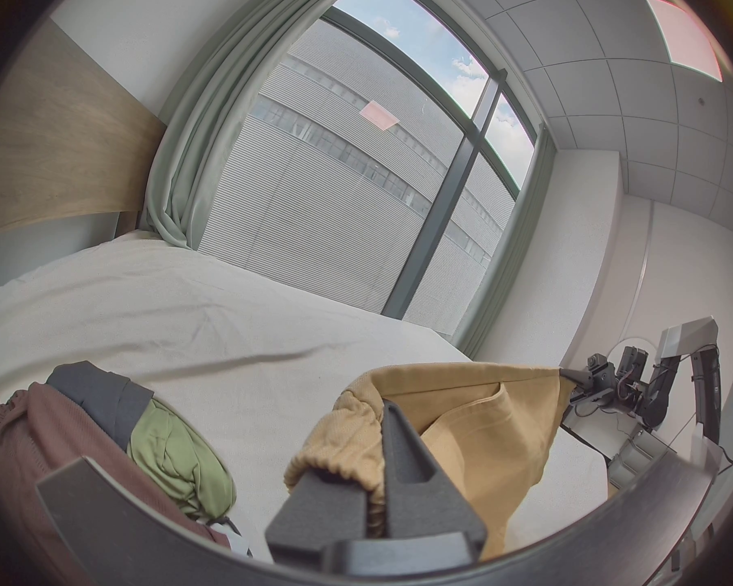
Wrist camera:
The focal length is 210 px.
depth reading for the spot at pixel (347, 162):
43.0 inches
depth reading for the spot at pixel (488, 137):
53.3 inches
depth reading for the spot at pixel (304, 148):
37.8 inches
depth reading for the spot at pixel (294, 265):
45.7 inches
depth reading for the spot at pixel (357, 189):
46.5 inches
depth reading for the spot at pixel (453, 110):
47.1 inches
lens-to-spot at pixel (458, 150) distance:
54.8 inches
the spot at pixel (294, 265) distance from the spot at pixel (357, 189):
23.2 inches
